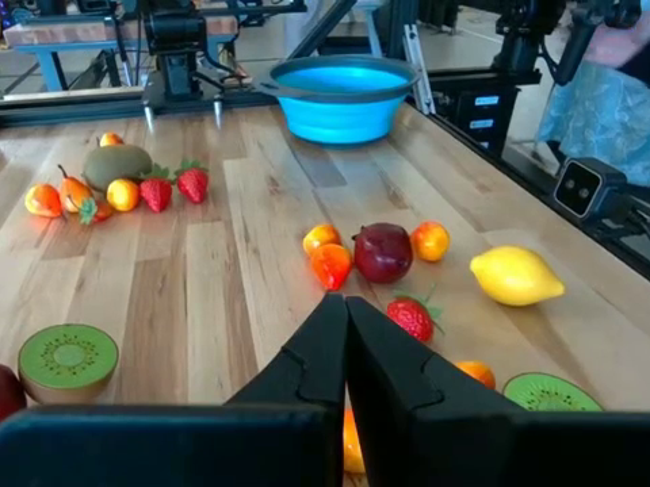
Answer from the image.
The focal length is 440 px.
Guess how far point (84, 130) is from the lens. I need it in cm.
64.2 centimeters
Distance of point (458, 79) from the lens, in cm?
79.5 centimeters
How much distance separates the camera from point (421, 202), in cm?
47.0 centimeters
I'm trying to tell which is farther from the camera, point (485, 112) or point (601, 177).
point (485, 112)
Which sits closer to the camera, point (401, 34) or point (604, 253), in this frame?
point (604, 253)
